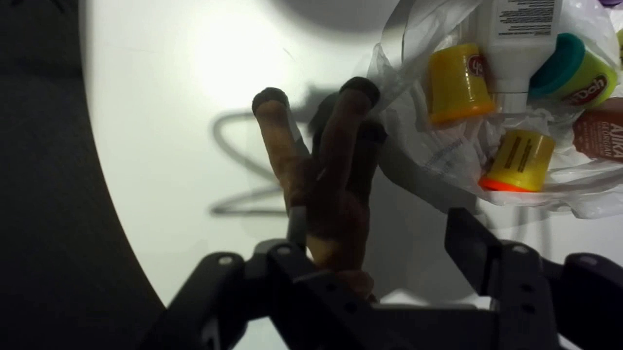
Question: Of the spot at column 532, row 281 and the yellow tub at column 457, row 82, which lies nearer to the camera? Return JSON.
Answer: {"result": "spot at column 532, row 281"}

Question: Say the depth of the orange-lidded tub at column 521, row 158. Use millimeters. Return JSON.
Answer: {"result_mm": 304}

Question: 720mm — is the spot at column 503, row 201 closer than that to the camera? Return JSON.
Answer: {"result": true}

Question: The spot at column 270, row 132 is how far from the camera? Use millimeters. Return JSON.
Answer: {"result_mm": 287}

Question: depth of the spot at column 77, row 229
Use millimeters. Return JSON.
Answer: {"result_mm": 1158}

